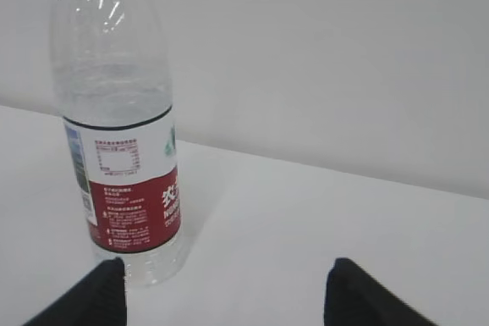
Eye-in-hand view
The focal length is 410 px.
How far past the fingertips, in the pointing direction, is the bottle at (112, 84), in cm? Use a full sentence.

In the pointing direction, the distance still to close between the jaws and the bottle at (112, 84) is 11.3cm.

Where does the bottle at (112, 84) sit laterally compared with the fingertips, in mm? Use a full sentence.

The left/right gap between the gripper fingers and the bottle at (112, 84) measures 54mm left.

